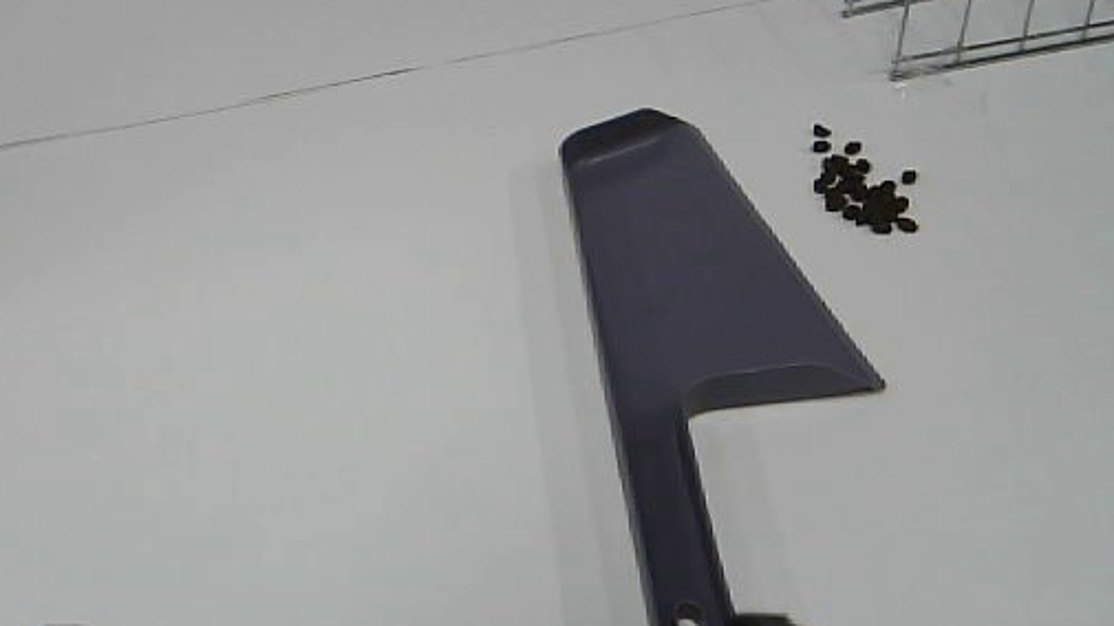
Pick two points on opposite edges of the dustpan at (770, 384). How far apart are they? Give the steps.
Real size ≈ 10.9 cm
Edge pixels: (612, 416), (869, 365)
Size in pixels = √((869 − 612)² + (416 − 365)²) = 262 px
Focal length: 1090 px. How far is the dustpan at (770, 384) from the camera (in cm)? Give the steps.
Distance from the camera = focal length × real size ÷ size in pixels = 1090 × 10.9 ÷ 262 = 45.3 cm
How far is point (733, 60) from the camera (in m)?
0.628
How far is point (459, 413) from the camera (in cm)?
48.0
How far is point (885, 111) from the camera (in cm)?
57.8
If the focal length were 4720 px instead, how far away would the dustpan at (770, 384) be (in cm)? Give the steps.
Distance from the camera = focal length × real size ÷ size in pixels = 4720 × 10.9 ÷ 262 = 196.4 cm
